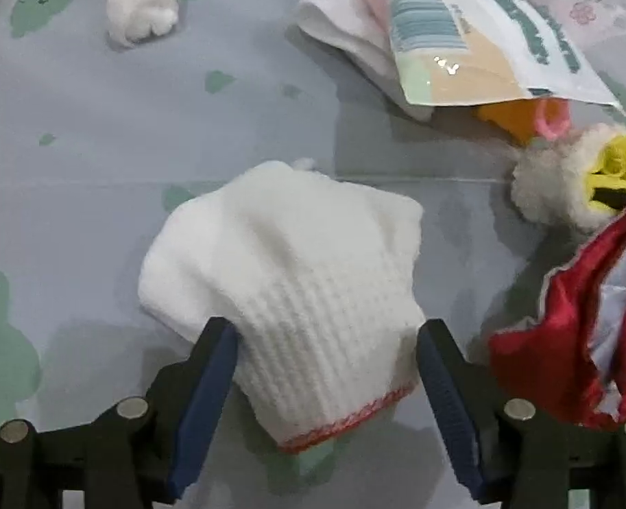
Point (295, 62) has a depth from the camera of 19.3 cm.
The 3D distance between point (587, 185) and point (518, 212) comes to 4.9 cm.
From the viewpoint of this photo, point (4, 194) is 15.4 cm away.
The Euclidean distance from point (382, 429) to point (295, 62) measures 17.2 cm.
